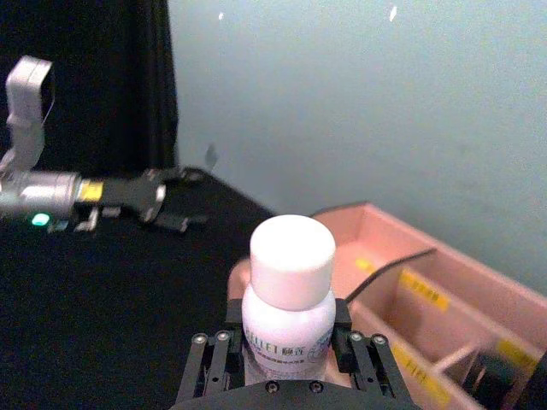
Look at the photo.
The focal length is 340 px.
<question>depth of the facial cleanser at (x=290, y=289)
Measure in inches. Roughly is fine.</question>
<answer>5 inches</answer>
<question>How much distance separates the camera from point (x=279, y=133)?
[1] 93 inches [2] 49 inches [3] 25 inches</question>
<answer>3</answer>
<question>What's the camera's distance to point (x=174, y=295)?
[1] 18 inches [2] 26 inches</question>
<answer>1</answer>
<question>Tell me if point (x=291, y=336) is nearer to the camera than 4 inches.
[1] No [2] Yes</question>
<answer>1</answer>
